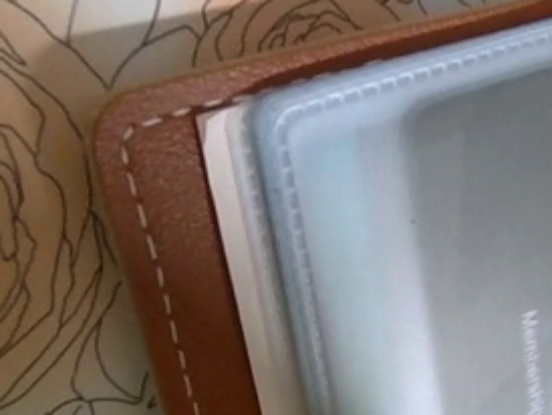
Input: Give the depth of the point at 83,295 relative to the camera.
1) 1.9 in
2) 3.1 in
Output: 2
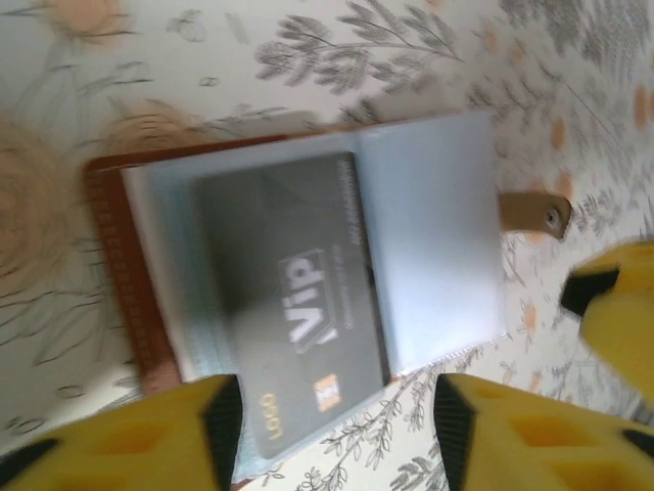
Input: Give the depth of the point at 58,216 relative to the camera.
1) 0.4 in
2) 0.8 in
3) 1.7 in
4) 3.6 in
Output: 4
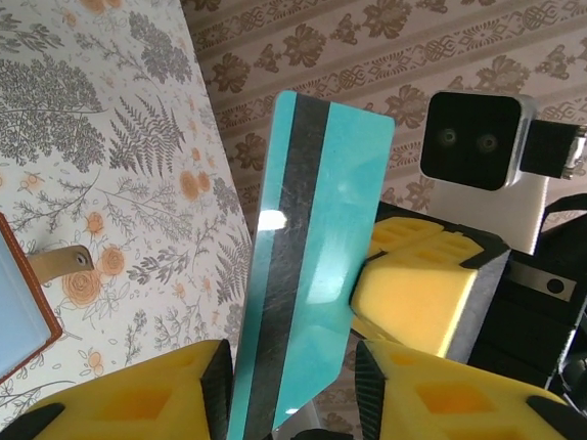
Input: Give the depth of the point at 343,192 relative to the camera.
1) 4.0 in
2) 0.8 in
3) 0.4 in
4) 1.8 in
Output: 1
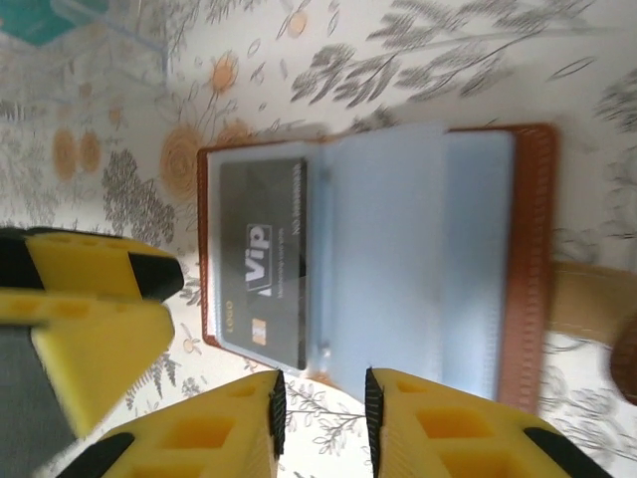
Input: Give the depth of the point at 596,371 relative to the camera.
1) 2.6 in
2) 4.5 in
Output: 2
